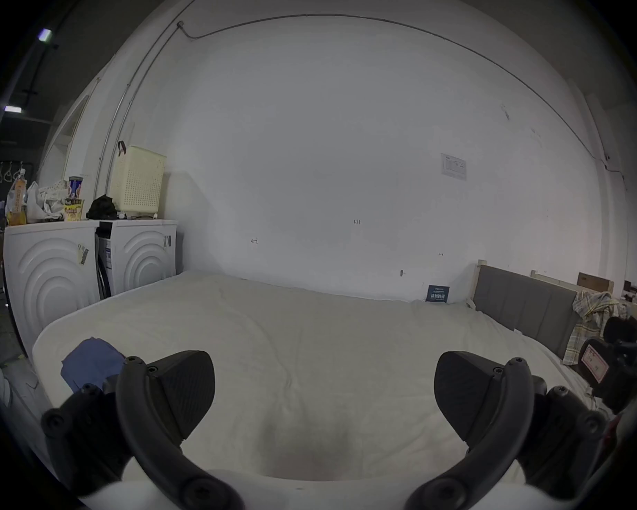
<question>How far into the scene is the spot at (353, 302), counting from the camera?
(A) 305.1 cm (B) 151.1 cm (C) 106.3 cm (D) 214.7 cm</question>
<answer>C</answer>
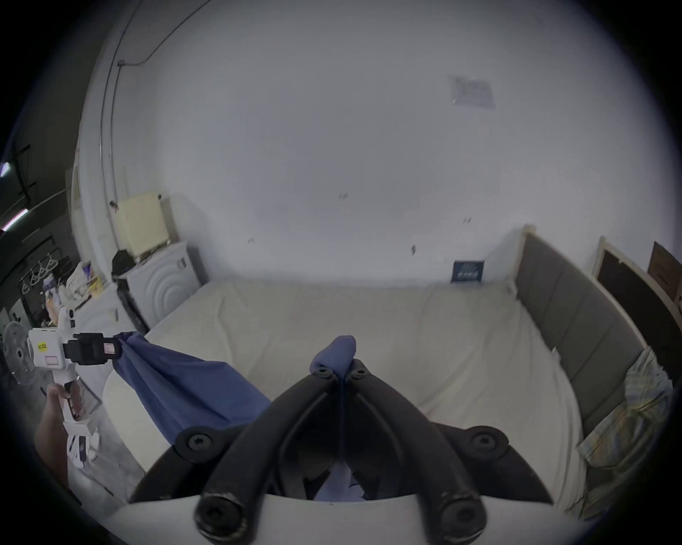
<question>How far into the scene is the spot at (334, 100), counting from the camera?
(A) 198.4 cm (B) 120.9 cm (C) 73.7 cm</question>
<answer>C</answer>
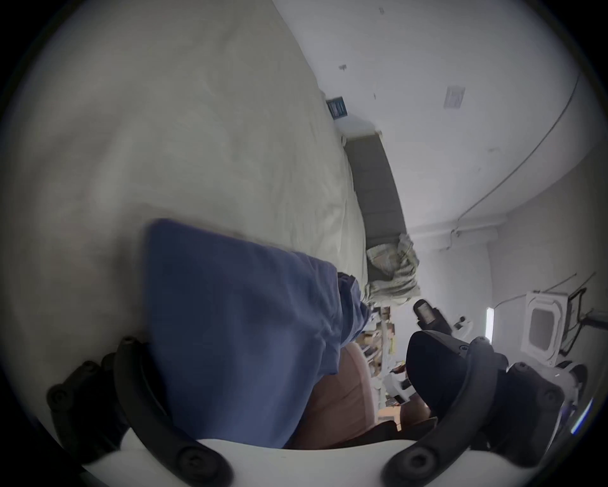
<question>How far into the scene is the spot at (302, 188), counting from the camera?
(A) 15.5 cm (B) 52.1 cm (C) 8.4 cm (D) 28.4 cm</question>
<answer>D</answer>
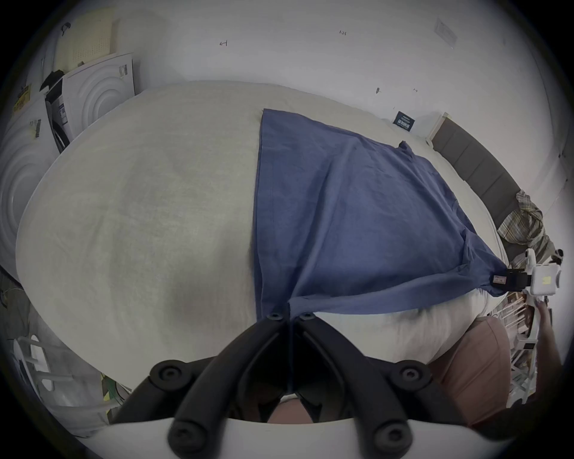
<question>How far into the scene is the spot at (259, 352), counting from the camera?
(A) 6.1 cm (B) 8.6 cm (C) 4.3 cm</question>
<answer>A</answer>
